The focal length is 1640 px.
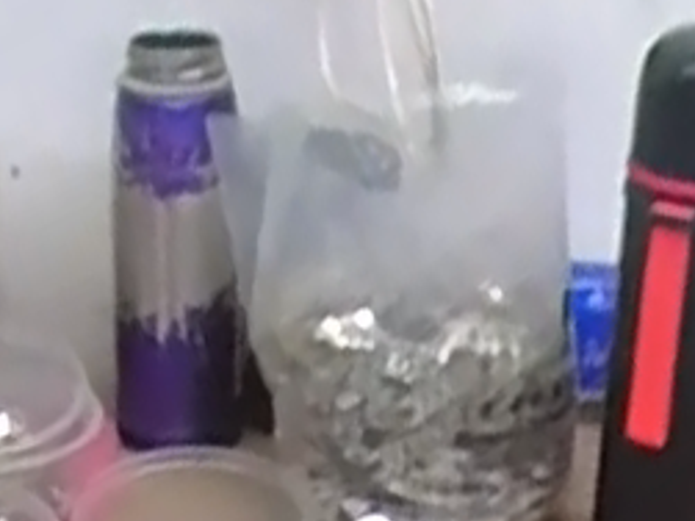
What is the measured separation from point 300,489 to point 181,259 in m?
0.149

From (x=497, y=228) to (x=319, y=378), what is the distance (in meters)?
0.107

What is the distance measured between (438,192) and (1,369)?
23.8 cm

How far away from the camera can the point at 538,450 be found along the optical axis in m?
0.756

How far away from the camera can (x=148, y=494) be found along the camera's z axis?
0.734 m

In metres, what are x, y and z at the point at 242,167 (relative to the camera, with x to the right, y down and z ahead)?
(-0.053, -0.047, 0.827)

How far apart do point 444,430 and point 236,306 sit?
0.161 m

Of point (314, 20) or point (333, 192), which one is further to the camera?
point (314, 20)

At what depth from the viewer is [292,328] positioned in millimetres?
778

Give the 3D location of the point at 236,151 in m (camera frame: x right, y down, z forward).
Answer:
(-0.056, -0.055, 0.826)

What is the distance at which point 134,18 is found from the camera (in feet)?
3.193

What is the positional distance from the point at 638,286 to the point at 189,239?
0.232 metres

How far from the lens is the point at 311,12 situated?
0.842 metres

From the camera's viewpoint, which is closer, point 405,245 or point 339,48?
point 405,245

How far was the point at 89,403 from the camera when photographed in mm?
755

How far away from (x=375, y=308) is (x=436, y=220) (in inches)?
1.94

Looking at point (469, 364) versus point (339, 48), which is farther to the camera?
point (339, 48)

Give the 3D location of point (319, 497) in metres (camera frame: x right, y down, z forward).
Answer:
(-0.012, 0.107, 0.743)

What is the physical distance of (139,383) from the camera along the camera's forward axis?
0.848 metres

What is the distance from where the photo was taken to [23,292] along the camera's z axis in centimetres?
87.6

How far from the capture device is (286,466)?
0.749 m
